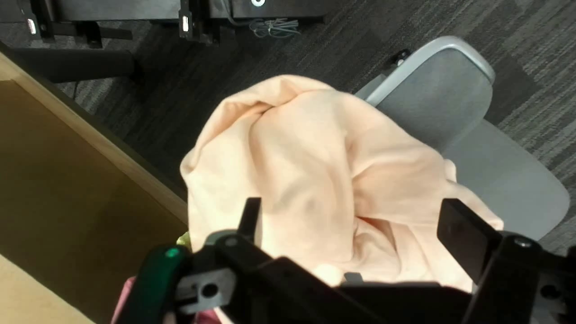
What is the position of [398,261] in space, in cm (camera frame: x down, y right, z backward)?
(5.6, 6.3, -18.8)

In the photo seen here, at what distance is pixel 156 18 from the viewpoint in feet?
1.59

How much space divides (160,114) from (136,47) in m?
0.27

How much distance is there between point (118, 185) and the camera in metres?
0.59

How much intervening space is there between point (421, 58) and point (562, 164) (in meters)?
1.43

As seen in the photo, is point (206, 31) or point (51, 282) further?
point (206, 31)

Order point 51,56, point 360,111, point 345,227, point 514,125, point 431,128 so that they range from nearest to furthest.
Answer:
point 345,227 → point 360,111 → point 431,128 → point 51,56 → point 514,125

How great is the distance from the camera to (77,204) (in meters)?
0.50

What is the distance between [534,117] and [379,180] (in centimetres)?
134.8

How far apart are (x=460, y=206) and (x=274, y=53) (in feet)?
3.90

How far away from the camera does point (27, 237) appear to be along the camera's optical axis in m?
0.41

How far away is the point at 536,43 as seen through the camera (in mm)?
1141

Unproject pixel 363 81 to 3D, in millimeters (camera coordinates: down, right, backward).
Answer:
(-311, 279, -1246)

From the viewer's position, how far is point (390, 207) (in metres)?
0.18

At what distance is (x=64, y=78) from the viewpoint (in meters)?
0.90

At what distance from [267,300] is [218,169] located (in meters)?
0.11

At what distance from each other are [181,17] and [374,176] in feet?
1.23

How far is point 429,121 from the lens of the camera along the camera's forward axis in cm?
22.1

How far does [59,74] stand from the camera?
863 millimetres

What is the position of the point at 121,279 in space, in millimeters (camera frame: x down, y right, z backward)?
(162, -234, -462)

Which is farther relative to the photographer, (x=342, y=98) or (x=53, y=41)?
(x=53, y=41)

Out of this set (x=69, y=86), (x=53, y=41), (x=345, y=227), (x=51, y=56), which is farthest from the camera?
(x=69, y=86)

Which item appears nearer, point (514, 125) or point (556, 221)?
point (556, 221)
